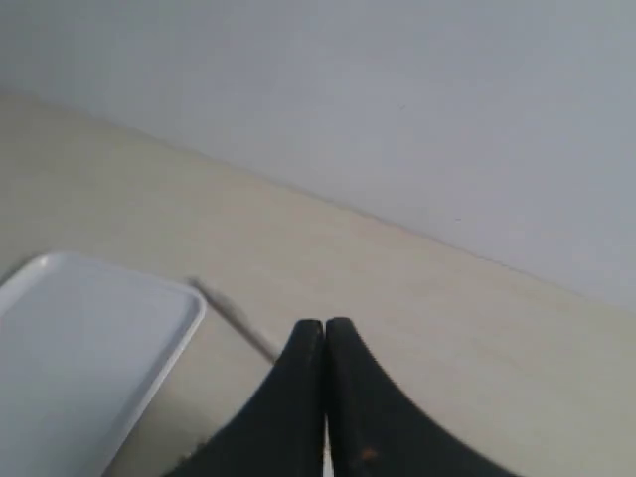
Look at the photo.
Measured along the approach axis, the fingertips are short of the tray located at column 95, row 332 by 30 cm.
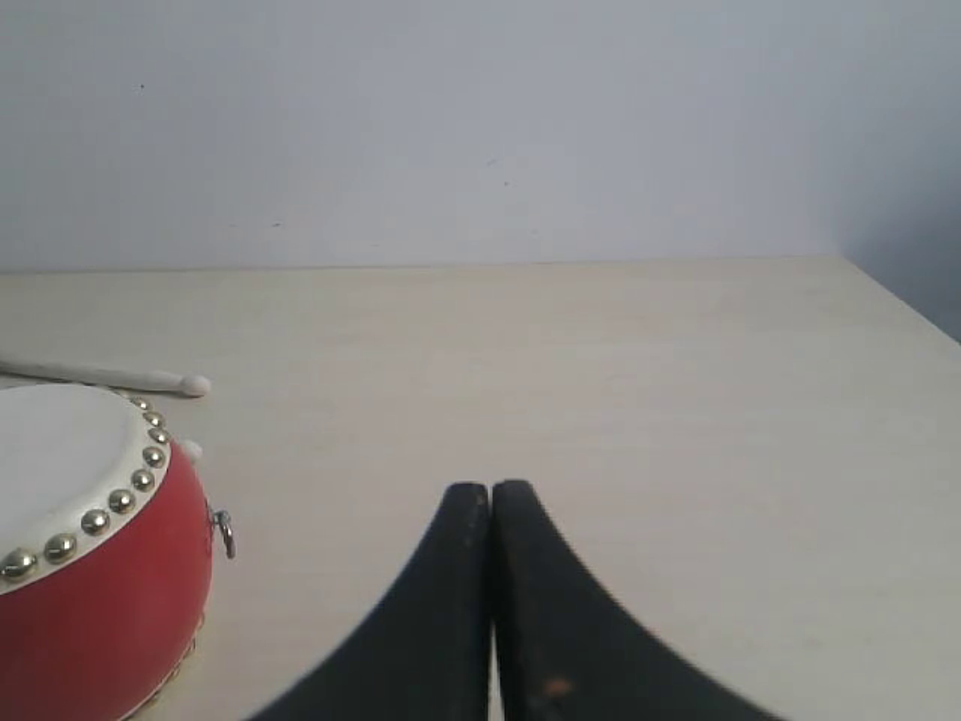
Measured along the approach axis, the fingertips are short of the red drum by 13 cm.
